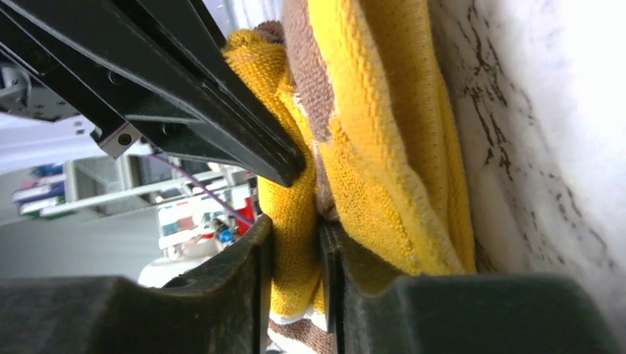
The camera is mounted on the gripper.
Prompt: tool tip to the towel near (337,68), distance please
Give it in cm. Roughly is fine.
Response: 9cm

